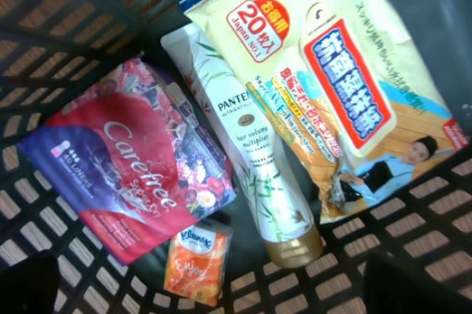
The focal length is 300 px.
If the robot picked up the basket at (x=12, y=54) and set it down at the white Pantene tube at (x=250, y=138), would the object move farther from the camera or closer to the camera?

farther

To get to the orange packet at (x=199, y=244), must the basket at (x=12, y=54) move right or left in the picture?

right

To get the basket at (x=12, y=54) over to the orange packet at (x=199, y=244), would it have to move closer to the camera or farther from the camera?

farther

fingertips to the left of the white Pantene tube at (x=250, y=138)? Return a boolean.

true

